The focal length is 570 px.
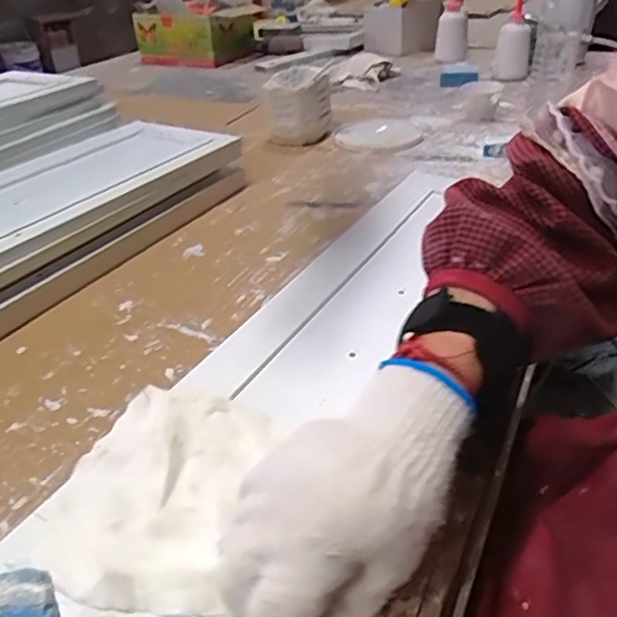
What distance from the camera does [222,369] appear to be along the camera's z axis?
15.82 inches

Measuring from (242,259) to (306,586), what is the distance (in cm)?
39.2

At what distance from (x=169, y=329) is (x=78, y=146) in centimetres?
33.9

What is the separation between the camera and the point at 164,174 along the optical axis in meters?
0.600

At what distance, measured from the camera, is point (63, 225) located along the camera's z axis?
508 millimetres

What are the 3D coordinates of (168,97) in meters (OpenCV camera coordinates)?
(-0.266, -0.401, 1.096)

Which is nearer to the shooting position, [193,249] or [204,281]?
[204,281]

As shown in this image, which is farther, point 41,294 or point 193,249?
point 193,249

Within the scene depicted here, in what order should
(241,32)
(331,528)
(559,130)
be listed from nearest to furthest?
(331,528) → (559,130) → (241,32)

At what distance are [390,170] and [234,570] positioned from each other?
59.6 centimetres

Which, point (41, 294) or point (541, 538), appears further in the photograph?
point (41, 294)

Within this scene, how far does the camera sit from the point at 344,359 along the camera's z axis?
0.421 metres

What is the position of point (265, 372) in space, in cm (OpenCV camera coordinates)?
(-3.1, 4.6, 40.4)

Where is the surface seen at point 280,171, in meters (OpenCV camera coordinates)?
(-0.037, -0.179, 0.753)

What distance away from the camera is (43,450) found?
36.5 cm

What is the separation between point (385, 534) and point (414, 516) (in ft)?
0.050

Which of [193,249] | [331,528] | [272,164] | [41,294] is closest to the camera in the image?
[331,528]

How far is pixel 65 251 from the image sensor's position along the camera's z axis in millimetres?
518

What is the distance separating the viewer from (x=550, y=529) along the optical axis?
343 mm

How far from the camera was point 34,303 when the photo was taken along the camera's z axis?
490 mm

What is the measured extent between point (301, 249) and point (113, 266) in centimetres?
18.5

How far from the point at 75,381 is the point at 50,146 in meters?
0.392

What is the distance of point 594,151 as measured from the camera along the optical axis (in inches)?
11.23
